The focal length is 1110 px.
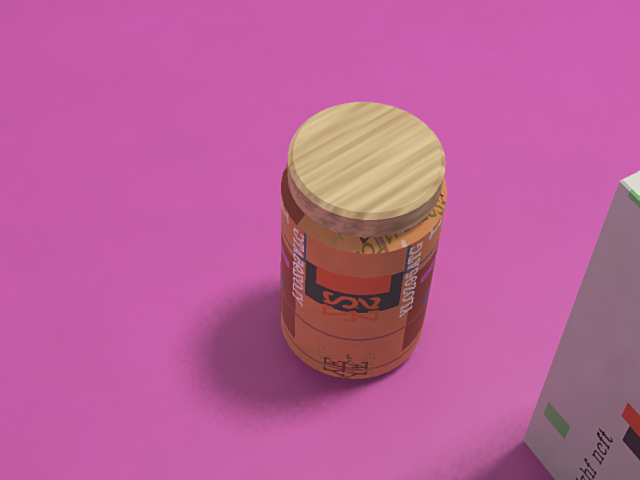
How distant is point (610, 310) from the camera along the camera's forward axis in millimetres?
396

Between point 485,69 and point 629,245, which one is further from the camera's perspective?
point 485,69

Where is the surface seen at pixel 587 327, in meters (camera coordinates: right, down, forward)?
(0.100, 0.033, 0.415)

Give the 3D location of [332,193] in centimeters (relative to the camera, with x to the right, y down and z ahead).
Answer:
(0.5, -1.8, 43.0)

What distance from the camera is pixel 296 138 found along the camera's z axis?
1.466 feet

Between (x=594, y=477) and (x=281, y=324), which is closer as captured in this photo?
(x=594, y=477)

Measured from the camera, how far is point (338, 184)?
1.420 ft

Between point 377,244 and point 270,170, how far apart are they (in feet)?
0.569

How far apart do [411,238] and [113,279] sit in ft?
0.588

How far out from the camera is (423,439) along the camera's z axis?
19.78 inches

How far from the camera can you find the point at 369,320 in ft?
1.560

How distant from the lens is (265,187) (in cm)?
59.1

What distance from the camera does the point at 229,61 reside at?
65.0 centimetres

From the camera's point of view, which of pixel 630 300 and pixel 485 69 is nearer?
pixel 630 300

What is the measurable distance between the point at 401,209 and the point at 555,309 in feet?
0.511

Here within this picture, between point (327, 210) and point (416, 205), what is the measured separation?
3.5 cm

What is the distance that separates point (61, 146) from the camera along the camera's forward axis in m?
0.605
